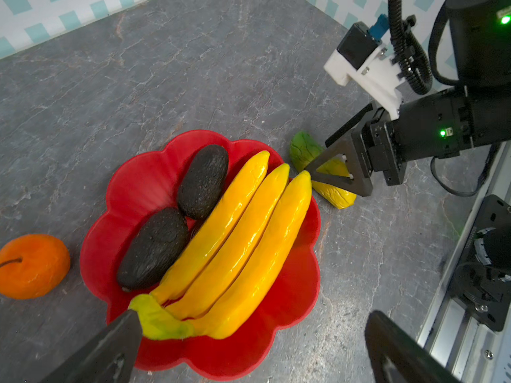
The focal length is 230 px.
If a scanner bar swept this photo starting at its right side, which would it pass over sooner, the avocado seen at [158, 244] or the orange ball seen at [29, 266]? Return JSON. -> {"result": "the avocado"}
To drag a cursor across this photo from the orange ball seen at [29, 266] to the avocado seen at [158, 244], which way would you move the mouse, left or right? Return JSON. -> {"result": "right"}
